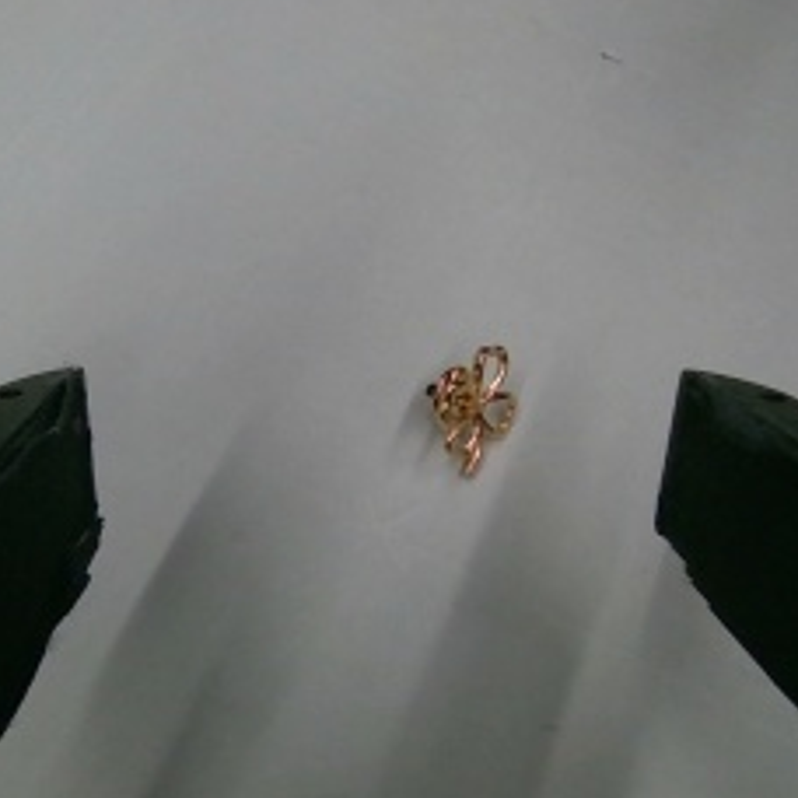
how far away is the tiny gold flower-shaped trinket from the camera in this shot
I need it in centimeters. A rough figure will do. 13 cm
